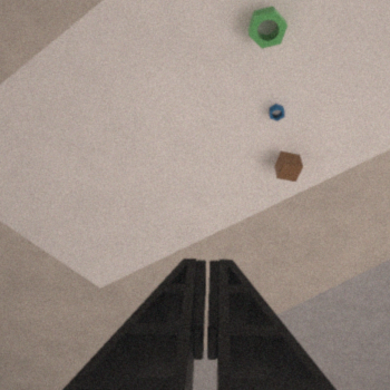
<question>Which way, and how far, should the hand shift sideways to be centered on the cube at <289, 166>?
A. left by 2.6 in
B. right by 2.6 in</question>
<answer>B.</answer>
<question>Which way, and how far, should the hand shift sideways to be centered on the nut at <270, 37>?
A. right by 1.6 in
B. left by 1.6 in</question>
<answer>A.</answer>
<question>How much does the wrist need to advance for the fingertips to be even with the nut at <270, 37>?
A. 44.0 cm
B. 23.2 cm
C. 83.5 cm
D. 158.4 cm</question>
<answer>B.</answer>
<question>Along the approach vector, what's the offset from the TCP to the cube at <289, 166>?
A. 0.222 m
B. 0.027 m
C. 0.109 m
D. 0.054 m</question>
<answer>A.</answer>
